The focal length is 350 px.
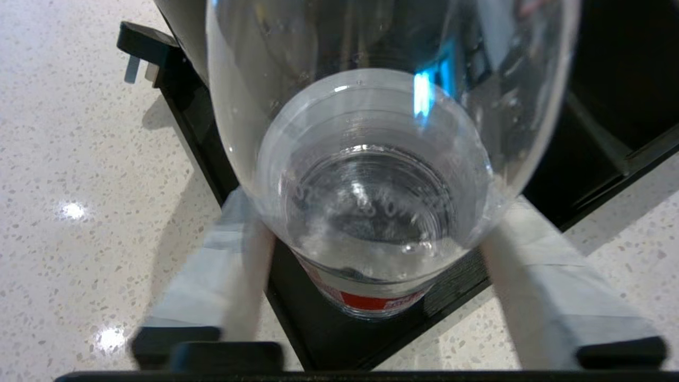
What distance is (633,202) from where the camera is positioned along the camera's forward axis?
0.701ft

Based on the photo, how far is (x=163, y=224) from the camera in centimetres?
23.3

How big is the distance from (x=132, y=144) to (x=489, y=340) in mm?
278

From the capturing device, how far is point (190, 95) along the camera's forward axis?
26.3 centimetres

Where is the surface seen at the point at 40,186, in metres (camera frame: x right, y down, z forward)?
(-0.221, -0.008, 0.253)

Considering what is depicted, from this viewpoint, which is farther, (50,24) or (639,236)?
(50,24)

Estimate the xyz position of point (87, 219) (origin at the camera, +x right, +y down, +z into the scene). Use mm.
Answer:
(-177, 16, 239)

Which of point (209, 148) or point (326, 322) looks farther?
point (209, 148)

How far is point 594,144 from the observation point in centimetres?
15.6

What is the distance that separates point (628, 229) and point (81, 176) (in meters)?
0.371

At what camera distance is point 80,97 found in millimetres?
286

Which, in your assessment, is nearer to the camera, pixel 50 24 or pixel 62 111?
pixel 62 111

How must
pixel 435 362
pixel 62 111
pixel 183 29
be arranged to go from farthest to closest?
pixel 62 111 → pixel 435 362 → pixel 183 29

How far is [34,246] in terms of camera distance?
23.4 centimetres

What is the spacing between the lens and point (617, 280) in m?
0.197

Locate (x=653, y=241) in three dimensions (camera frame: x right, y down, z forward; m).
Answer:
(0.186, 0.026, 0.204)

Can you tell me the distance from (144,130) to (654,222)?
1.161ft

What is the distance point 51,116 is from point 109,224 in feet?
0.402

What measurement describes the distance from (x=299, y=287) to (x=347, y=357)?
0.153ft

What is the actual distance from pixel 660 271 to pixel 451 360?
0.434 ft

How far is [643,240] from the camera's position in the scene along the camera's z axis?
0.673 feet

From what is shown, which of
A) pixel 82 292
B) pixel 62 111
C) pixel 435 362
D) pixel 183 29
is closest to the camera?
pixel 183 29

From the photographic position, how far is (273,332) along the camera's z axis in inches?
7.87
